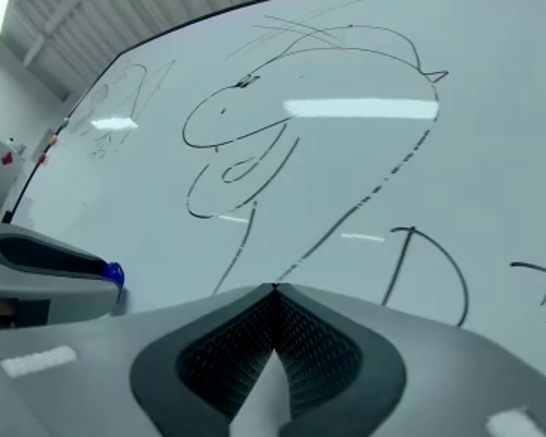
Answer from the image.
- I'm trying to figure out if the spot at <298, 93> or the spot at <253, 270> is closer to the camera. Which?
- The spot at <253, 270>, I think.
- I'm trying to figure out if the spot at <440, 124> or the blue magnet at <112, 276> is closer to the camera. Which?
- The spot at <440, 124>, I think.
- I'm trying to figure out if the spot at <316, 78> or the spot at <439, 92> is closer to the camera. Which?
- The spot at <439, 92>, I think.
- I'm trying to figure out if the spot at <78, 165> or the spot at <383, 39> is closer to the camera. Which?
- The spot at <383, 39>, I think.
